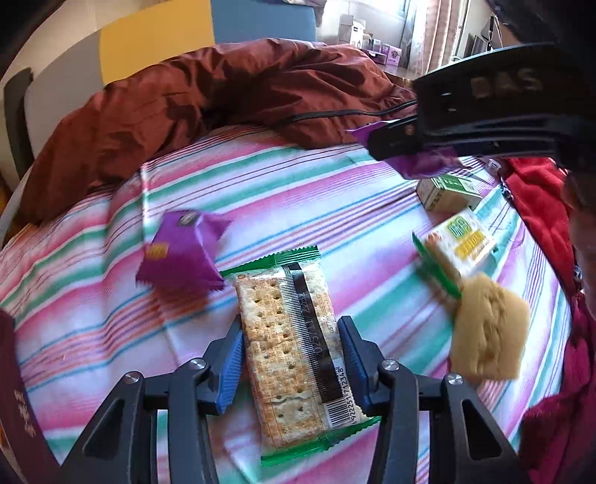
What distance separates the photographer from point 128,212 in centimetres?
16.8

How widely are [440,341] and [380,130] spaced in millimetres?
135

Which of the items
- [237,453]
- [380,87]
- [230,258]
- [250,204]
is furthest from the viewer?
[380,87]

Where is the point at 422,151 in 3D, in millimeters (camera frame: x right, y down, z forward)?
(63, -52, 88)

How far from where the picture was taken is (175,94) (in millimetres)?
169

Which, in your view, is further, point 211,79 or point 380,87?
point 380,87

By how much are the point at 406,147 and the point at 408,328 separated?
10.7 cm

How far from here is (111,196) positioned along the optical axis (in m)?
0.193

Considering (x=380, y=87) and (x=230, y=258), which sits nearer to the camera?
(x=230, y=258)

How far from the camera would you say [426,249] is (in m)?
0.154

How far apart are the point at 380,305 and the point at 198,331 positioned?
114mm

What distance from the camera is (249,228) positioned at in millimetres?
165

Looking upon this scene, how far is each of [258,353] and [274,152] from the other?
0.654 ft

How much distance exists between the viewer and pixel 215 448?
8.4 cm

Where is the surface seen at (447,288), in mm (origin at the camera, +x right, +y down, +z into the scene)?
(116, 21, 143)

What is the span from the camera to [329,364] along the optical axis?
0.097 metres

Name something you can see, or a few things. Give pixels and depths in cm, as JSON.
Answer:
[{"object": "jacket", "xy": [209, 101], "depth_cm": 21.4}, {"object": "cracker pack", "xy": [289, 346], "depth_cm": 10.0}, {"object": "striped sheet", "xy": [335, 209], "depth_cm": 18.3}, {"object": "small pouch", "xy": [183, 253], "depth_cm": 11.7}, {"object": "carton", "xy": [449, 194], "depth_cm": 17.7}]

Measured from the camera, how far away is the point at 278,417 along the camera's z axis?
82 millimetres
